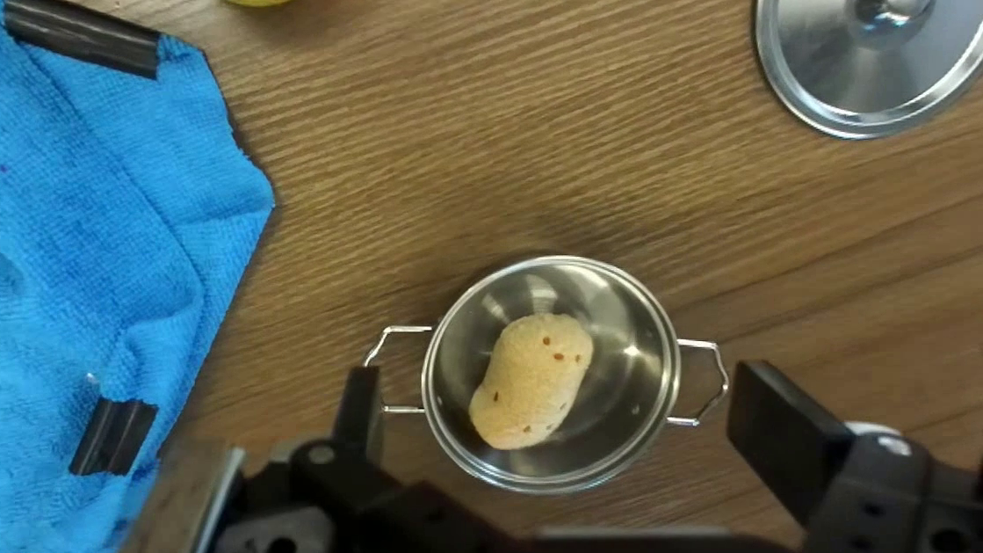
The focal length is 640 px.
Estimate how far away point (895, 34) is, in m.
0.249
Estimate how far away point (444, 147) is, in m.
0.256
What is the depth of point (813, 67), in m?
0.251
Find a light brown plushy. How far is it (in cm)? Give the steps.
Location: (531, 383)
Edge pixels: (501, 449), (560, 314)
Span in pixels = √((560 - 501)² + (449 - 314)²) = 147 px
True span ≈ 6.2 cm
Distance from the camera = focal length · true span / span in pixels = 640 · 6.2 / 147 = 27.0 cm
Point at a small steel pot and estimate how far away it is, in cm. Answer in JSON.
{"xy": [635, 413], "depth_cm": 27.2}
